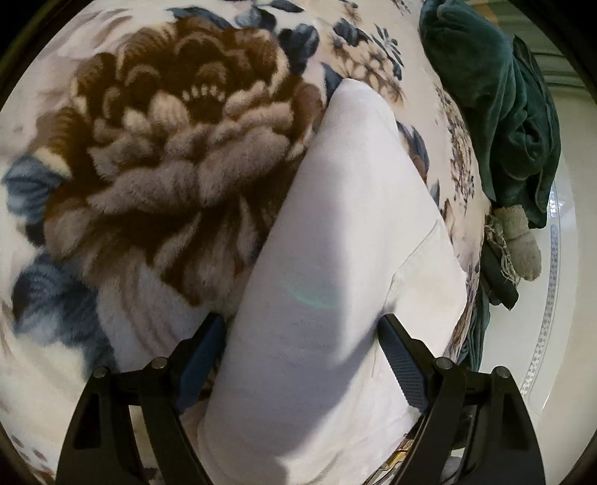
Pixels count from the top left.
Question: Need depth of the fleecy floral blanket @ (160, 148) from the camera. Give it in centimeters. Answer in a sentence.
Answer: The z-distance from the camera to the fleecy floral blanket @ (160, 148) is 6.6 cm.

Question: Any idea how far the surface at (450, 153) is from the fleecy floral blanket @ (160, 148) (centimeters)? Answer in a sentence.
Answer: A straight line from the surface at (450, 153) to the fleecy floral blanket @ (160, 148) would be 34.2 cm long.

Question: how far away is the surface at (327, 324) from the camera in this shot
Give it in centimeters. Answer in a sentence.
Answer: The camera sees the surface at (327, 324) at a depth of 9.1 cm.

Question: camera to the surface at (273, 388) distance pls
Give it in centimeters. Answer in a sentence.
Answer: The distance from the camera to the surface at (273, 388) is 8.2 cm.

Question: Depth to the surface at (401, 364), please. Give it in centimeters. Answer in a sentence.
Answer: The distance between the camera and the surface at (401, 364) comes out to 8.3 cm.

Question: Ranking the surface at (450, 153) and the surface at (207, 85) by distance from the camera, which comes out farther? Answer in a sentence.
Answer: Looking at the surface at (450, 153) and the surface at (207, 85), the one further back is the surface at (450, 153).

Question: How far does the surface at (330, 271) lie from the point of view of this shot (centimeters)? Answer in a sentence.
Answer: From the viewpoint of this photo, the surface at (330, 271) is 9.2 cm away.

